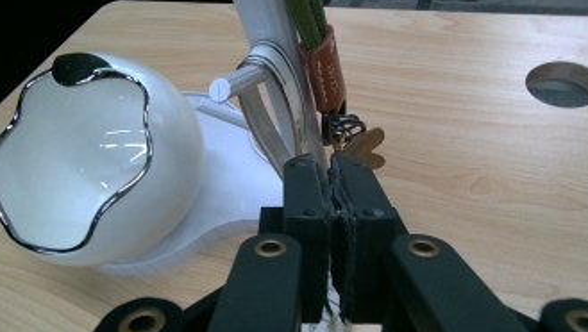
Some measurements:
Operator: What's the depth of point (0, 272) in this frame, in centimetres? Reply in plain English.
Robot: The camera is separated from point (0, 272) by 29.8 cm.
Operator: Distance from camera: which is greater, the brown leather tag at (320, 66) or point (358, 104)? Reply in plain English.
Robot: Checking the brown leather tag at (320, 66) against point (358, 104), the farther from the camera turns out to be point (358, 104).
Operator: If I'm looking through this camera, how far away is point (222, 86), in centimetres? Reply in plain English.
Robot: The camera depth at point (222, 86) is 10.9 cm.
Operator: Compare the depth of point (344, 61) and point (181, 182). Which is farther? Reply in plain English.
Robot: Out of point (344, 61) and point (181, 182), the one further from the camera is point (344, 61).
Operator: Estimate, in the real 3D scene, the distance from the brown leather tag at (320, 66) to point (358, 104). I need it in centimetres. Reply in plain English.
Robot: The 3D distance between the brown leather tag at (320, 66) and point (358, 104) comes to 17.1 cm.
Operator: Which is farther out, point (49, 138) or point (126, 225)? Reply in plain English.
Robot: Depth comparison of point (49, 138) and point (126, 225): the farther is point (49, 138).
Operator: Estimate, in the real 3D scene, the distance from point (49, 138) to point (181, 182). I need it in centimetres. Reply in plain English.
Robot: In the real scene, point (49, 138) and point (181, 182) are separated by 12.1 cm, point to point.
